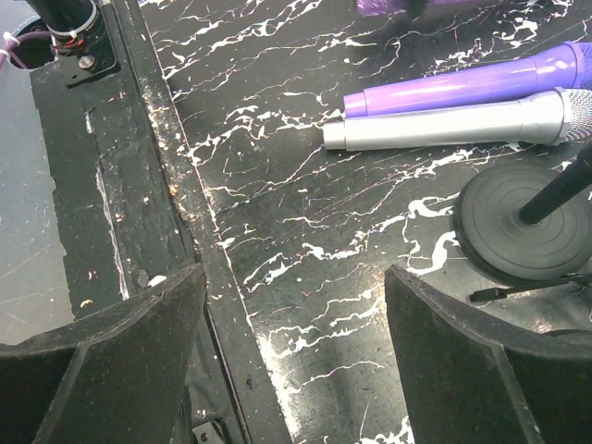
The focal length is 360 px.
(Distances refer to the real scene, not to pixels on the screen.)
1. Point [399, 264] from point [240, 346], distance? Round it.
15 cm
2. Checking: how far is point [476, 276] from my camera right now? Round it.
30 cm
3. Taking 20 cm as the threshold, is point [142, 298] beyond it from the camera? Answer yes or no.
no
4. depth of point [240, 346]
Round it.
31 cm
